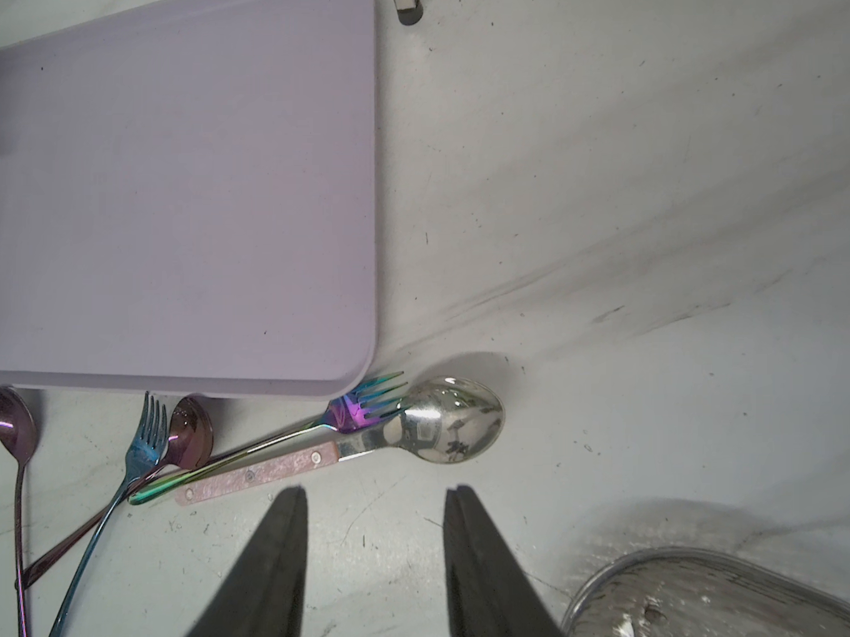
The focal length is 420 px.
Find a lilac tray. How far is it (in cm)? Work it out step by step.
Position in the image: (165, 185)
Endpoints: (153, 389), (157, 2)
Size in the image = √((157 - 153)² + (389 - 2)²) = 387 px
True size ≈ 27.6 cm
Distance from the camera = focal length × true size / size in the image = 420 × 27.6 / 387 = 30.0 cm
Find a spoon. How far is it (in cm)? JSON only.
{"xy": [11, 416], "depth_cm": 30.7}
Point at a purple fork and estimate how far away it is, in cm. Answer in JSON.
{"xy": [365, 406], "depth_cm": 24.0}
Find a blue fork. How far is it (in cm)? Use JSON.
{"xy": [144, 453], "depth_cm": 27.6}
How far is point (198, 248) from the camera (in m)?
0.290
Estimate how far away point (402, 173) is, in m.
0.256
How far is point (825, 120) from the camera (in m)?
0.199
